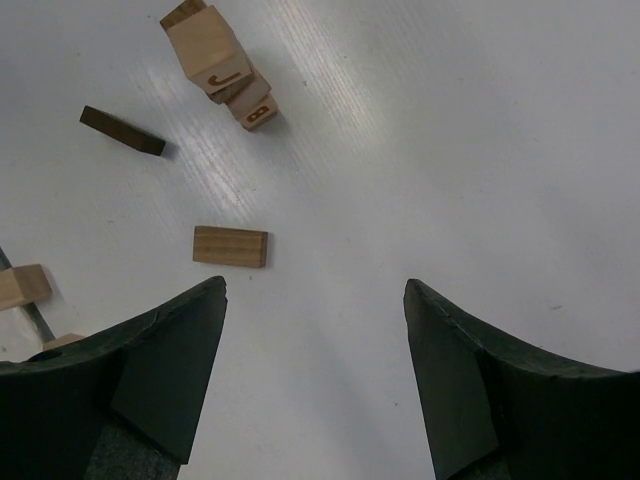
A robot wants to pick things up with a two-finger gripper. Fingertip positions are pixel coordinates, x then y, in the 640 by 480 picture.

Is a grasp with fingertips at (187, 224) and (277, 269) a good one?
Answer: Yes

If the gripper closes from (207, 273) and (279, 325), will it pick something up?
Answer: No

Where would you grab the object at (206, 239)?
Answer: [[231, 275], [233, 215]]

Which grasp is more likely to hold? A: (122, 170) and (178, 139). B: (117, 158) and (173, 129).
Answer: B

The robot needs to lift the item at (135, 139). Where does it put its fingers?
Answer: [[121, 153], [137, 113]]

